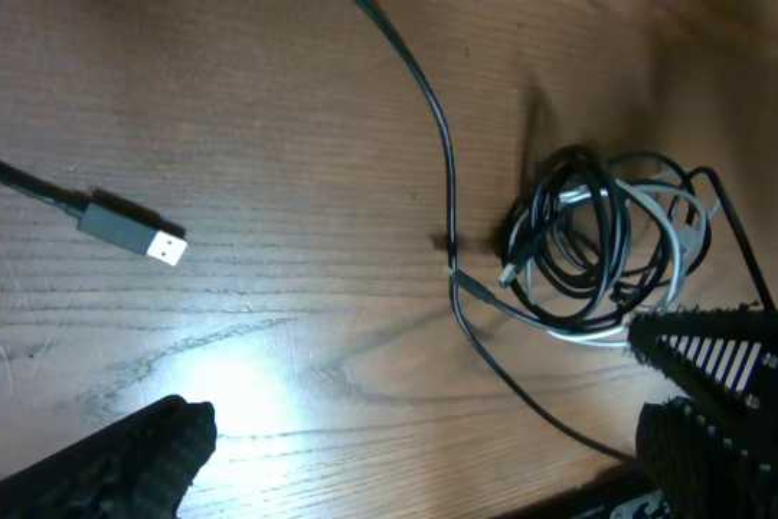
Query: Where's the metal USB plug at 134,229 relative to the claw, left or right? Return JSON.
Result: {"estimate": "left"}
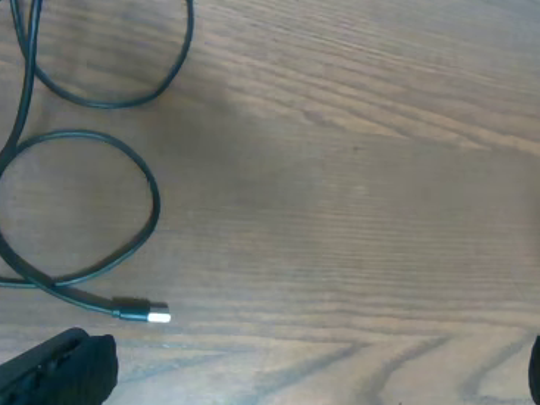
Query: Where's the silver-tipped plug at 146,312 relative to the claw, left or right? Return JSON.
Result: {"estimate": "left"}
